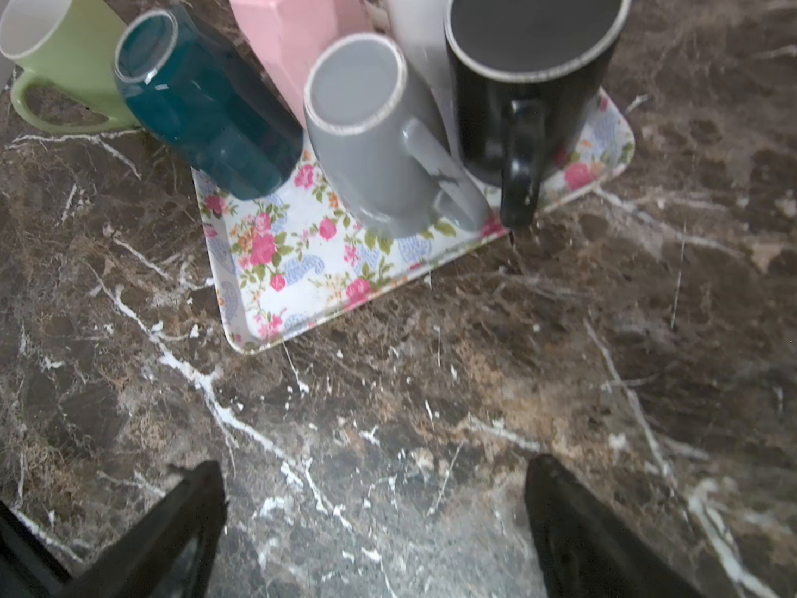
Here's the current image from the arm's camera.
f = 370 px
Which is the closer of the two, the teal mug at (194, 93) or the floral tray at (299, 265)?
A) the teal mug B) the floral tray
A
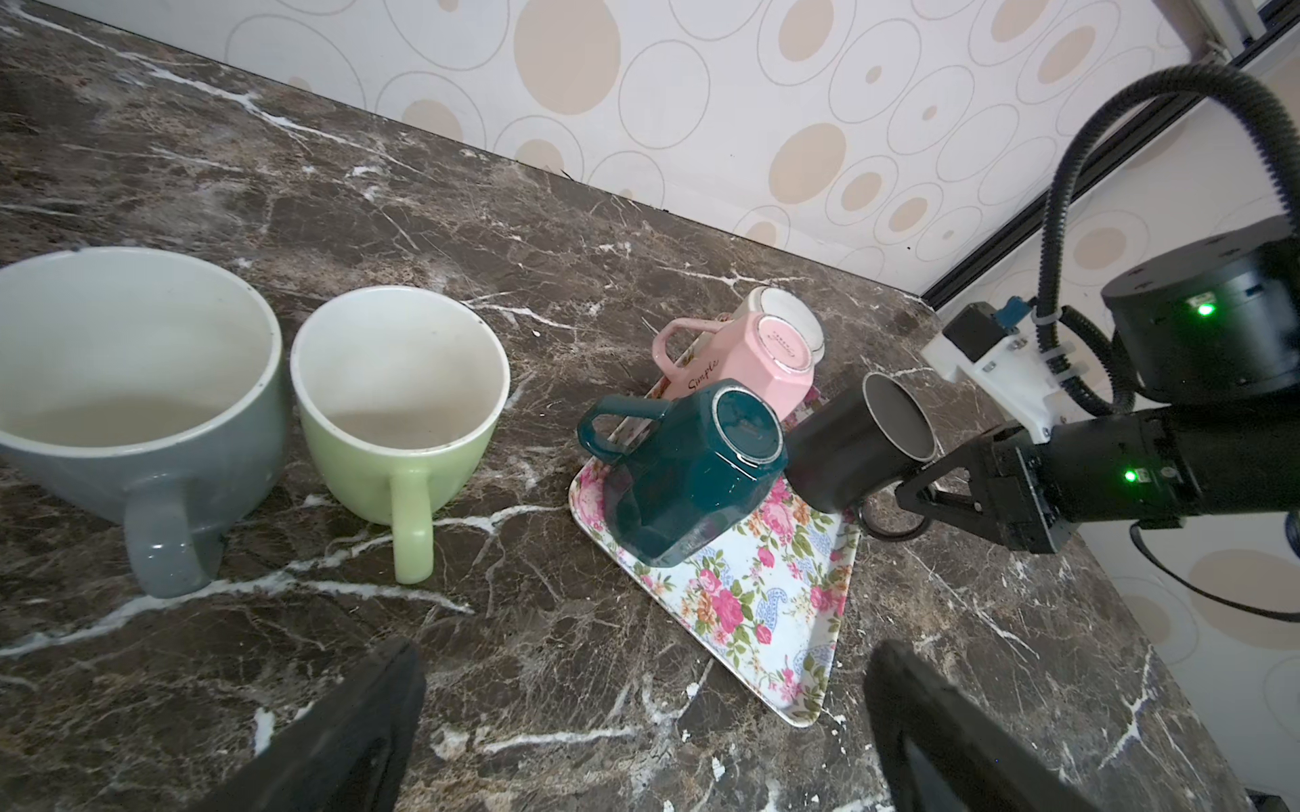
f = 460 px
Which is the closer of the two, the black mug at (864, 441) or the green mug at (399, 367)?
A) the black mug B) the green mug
B
